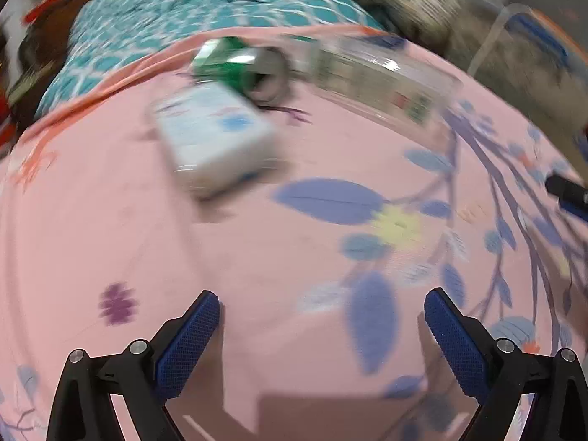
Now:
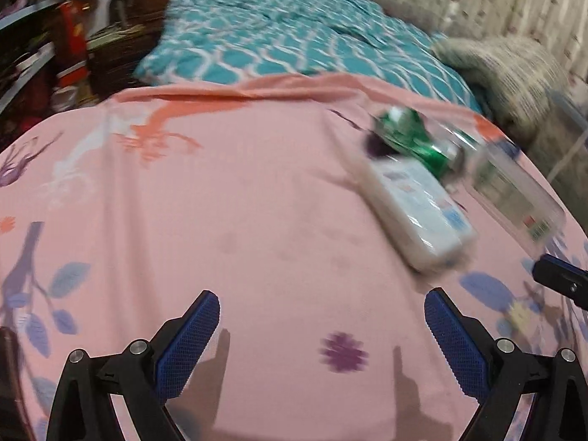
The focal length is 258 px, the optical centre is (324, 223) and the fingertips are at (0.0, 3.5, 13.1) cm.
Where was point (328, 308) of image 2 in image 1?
[110, 262]
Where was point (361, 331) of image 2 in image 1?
[135, 277]
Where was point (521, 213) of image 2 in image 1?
[385, 93]
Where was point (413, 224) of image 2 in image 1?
[172, 146]
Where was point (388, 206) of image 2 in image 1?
[162, 139]
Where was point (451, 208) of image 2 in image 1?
[235, 112]
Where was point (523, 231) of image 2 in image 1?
[398, 115]
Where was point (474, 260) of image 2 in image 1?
[302, 165]
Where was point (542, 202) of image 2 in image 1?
[413, 72]
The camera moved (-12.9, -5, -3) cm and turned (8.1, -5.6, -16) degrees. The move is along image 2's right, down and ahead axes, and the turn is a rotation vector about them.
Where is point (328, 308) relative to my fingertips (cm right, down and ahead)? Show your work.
Same point in image 1: (110, 262)
Lens distortion: too large to triangulate
Depth: about 15.8 cm
Right of the camera: about 0.2 cm
Down from the camera: about 5.4 cm
Offset = (right, down, depth) - fingertips = (0.2, 5.4, 15.8) - (0.0, 3.5, 13.1) = (0.2, 1.9, 2.7) cm
Would closing now pinch that exact spot? no
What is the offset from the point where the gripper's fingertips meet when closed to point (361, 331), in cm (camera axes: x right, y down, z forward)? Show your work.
Same point in image 1: (135, 277)
Lens distortion: too large to triangulate
Depth: about 15.2 cm
Right of the camera: about 2.4 cm
Down from the camera: about 6.8 cm
Offset = (right, down, depth) - fingertips = (2.4, 6.8, 15.2) - (0.0, 3.5, 13.1) = (2.4, 3.3, 2.1) cm
Would closing now pinch that exact spot? no
